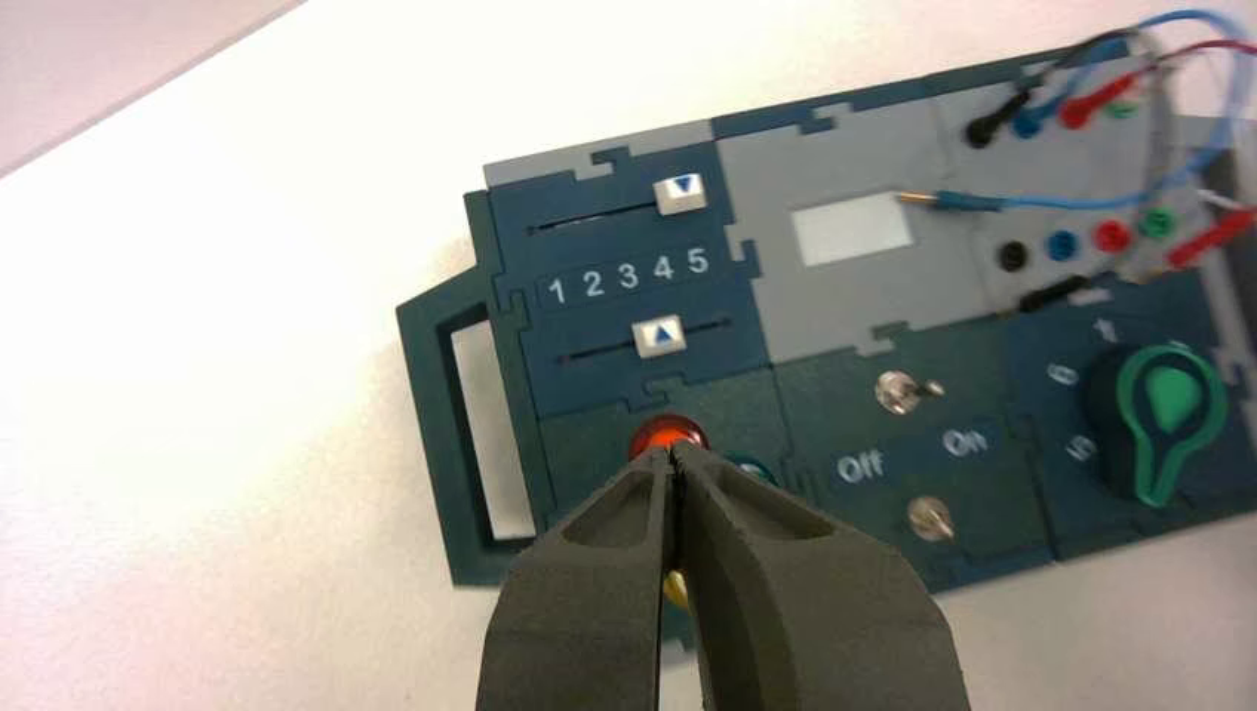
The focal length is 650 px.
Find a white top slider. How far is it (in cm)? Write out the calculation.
Location: (682, 193)
Endpoints: (656, 199), (704, 189)
Size in the image = sqrt((704 - 656)^2 + (199 - 189)^2) = 49 px
True size: about 1.9 cm
Distance from the camera = focal length * true size / size in the image = 650 * 1.9 / 49 = 25.2 cm
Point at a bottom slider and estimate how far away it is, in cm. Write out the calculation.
Location: (658, 335)
Endpoints: (634, 342), (682, 332)
Size in the image = sqrt((682 - 634)^2 + (342 - 332)^2) = 49 px
True size: about 2.0 cm
Distance from the camera = focal length * true size / size in the image = 650 * 2.0 / 49 = 26.5 cm
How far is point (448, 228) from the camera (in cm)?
35.4
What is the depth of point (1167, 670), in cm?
35.2
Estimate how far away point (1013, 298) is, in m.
0.274
